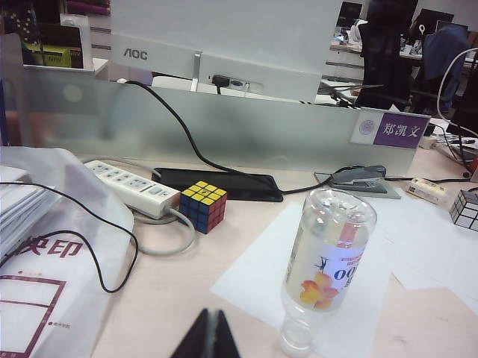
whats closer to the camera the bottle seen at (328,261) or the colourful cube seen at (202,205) The bottle.
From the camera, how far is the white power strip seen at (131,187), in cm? Around 56.4 cm.
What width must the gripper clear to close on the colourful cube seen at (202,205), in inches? Around 2.9 in.
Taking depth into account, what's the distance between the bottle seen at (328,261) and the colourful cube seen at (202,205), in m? Around 0.271 m.
